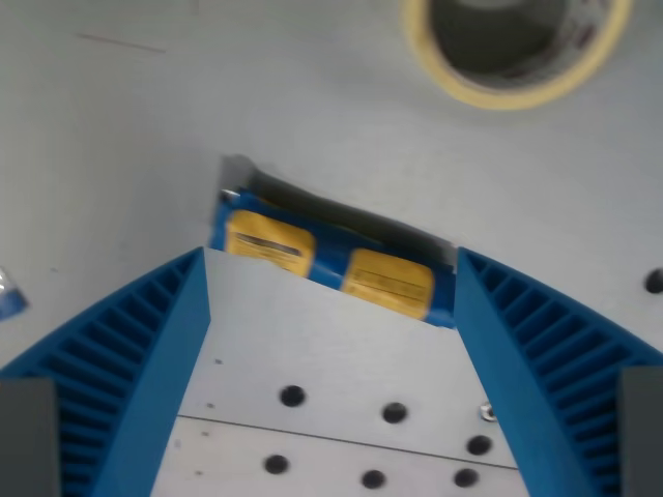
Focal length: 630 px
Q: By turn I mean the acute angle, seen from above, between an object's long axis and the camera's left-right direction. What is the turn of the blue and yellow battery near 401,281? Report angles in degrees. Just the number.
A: 19
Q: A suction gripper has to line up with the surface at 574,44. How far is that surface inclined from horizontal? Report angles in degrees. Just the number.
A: 89
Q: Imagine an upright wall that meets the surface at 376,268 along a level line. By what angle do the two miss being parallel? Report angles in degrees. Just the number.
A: 54
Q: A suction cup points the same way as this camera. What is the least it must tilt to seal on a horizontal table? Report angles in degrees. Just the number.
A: 24
